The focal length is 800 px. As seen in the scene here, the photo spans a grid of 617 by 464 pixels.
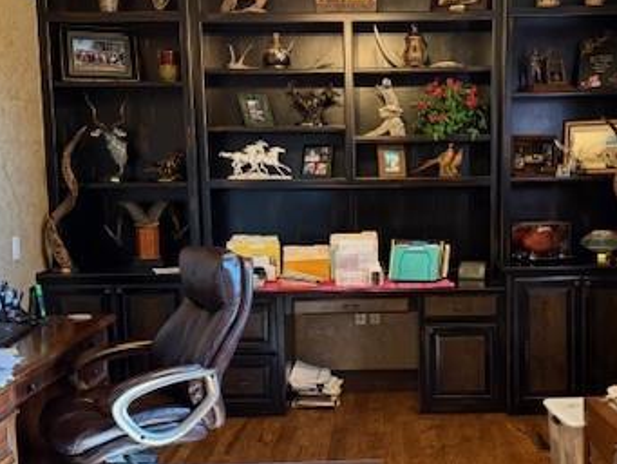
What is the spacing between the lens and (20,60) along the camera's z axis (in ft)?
14.2

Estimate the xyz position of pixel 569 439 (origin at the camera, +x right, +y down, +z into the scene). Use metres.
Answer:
(1.10, 0.88, 3.26)

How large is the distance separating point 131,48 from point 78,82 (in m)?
0.36

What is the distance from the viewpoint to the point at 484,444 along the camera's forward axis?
381 cm

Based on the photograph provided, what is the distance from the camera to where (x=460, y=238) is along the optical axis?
4.77m

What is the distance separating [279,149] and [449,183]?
1.00 m

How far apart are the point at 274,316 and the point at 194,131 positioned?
43.8 inches

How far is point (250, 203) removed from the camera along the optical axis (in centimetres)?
487

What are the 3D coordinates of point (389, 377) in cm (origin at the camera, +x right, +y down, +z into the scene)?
(51, 90, 488)

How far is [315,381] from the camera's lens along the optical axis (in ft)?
15.1

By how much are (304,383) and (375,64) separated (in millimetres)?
1897

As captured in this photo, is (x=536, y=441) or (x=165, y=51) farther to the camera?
(x=165, y=51)

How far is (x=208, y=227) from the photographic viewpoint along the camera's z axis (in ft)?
15.0

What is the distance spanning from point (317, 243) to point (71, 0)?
6.50ft

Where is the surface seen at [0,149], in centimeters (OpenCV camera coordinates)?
(-148, -39, 406)

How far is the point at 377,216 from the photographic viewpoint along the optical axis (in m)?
4.81

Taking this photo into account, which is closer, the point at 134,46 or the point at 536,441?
the point at 536,441

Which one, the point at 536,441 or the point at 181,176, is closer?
the point at 536,441

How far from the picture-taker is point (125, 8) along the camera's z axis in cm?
475

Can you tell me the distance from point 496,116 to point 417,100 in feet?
1.74

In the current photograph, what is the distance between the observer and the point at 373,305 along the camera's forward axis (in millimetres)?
4475
